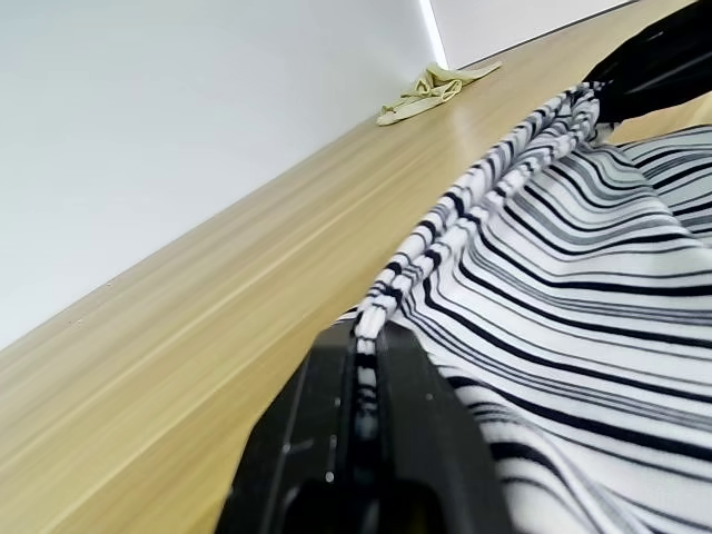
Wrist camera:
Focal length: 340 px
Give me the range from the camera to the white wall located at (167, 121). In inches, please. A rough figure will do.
Looks like 22 in.

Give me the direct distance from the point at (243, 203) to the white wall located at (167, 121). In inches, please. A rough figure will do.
About 7 in apart.

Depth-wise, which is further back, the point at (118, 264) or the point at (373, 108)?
The point at (373, 108) is further away.

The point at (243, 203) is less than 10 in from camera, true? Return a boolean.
false

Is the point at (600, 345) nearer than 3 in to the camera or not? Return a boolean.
false

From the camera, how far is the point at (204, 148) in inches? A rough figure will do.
Close to 24 in.

